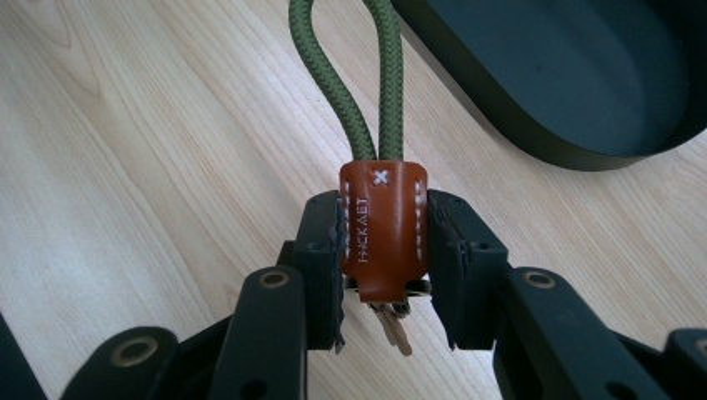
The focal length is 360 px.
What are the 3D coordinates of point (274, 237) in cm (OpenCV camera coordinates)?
(-4.4, 2.1, 20.3)

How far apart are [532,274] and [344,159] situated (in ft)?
0.504

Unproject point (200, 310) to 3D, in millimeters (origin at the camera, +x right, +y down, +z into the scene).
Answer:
(-81, 59, 193)

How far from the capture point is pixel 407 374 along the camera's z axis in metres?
0.191

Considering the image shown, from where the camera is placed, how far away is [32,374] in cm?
18.2

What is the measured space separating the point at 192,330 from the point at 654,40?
13.40 inches

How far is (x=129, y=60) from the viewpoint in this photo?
222mm

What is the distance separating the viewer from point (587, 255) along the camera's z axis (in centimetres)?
21.0

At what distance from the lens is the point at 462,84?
0.226 metres

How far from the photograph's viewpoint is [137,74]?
0.220 metres

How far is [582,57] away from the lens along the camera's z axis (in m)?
0.236

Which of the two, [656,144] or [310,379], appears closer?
[310,379]

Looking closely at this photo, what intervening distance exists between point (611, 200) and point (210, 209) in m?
0.237

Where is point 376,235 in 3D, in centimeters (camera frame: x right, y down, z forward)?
(0.6, 0.9, 9.3)

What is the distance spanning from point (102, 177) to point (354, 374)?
17.8 cm

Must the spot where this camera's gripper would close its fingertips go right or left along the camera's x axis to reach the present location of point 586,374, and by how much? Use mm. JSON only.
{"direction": "right", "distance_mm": 23}

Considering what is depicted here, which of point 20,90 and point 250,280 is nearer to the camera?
point 250,280

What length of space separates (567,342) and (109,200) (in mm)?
226

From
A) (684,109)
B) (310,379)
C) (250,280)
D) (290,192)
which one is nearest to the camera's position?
(250,280)

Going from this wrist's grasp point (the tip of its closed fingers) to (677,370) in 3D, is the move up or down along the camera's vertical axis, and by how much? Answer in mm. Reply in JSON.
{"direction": "down", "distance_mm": 20}

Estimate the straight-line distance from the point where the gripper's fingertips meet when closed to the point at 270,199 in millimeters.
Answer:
110

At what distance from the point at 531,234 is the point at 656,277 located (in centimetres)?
7.7

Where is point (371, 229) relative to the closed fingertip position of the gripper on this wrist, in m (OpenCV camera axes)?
(-0.004, 0.001, -0.019)

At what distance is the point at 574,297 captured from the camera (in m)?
0.065

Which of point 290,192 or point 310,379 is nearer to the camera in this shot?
point 310,379

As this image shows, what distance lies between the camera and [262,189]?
20.8 cm

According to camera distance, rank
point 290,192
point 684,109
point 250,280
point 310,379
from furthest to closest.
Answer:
point 684,109 > point 290,192 > point 310,379 > point 250,280
